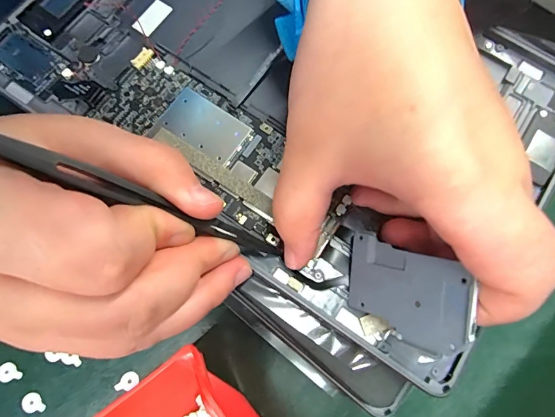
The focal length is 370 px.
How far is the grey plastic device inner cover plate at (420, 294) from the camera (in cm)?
13.6
